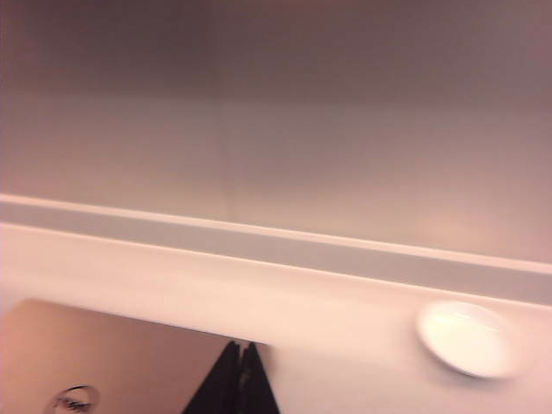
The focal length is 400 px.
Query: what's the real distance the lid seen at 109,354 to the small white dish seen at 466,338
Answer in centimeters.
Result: 38.1
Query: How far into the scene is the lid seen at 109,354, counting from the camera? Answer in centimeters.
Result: 41.0
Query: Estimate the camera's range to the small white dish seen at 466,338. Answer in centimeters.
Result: 43.5
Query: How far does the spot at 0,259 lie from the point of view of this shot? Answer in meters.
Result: 0.596
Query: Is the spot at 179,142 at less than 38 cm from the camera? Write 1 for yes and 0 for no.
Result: 0
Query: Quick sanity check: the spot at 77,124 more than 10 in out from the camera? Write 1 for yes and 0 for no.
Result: 1
